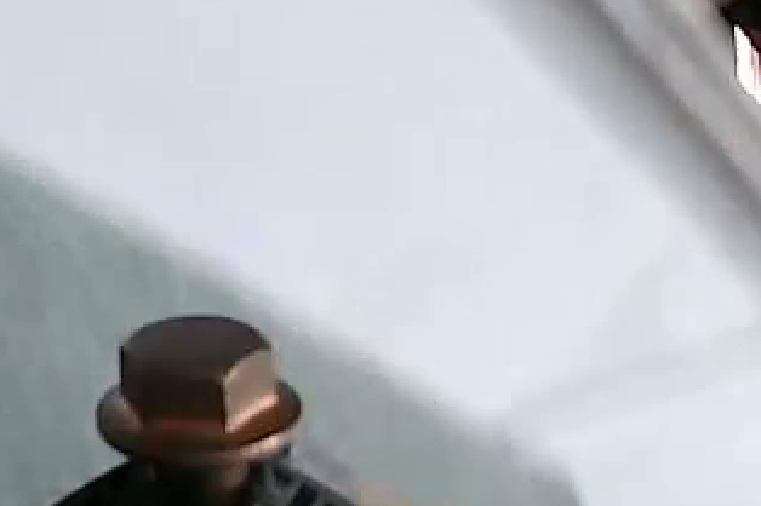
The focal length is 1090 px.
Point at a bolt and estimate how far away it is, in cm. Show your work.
Position in the image: (197, 386)
Edges: (120, 365), (295, 431)
Size in the image = √((295 − 120)² + (431 − 365)²) = 187 px
Actual size ≈ 2.1 cm
Distance from the camera = focal length × actual size ÷ size in the image = 1090 × 2.1 ÷ 187 = 12.2 cm
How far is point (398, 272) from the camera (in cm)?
65.2
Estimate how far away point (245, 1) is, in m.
0.503
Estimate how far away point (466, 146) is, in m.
0.600
